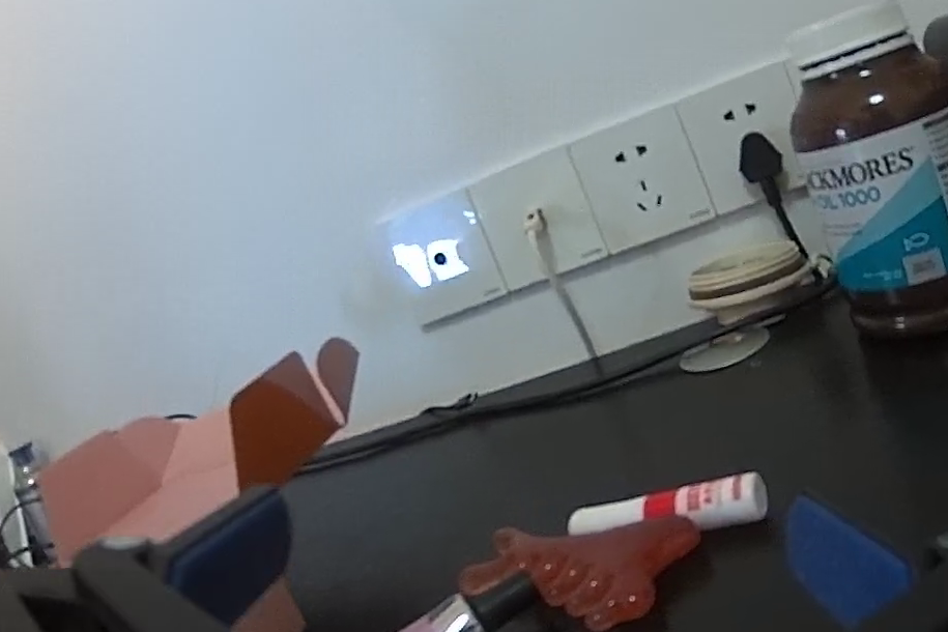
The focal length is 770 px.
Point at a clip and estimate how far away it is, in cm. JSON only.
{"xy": [592, 569], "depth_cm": 26.8}
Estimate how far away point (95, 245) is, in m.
0.701
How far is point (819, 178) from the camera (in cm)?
36.2
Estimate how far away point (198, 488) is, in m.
0.428
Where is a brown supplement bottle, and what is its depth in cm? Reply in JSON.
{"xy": [903, 187], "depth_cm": 32.7}
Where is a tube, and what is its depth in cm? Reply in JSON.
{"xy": [668, 505], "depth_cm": 28.6}
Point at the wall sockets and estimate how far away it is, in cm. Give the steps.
Position in the image: (633, 196)
Endpoints: (579, 139), (622, 252)
Size in pixels = sqrt((622 - 579)**2 + (252 - 139)**2) = 121 px
True size ~ 8.9 cm
Depth = focal length * true size / size in pixels = 770 * 8.9 / 121 = 56.6 cm
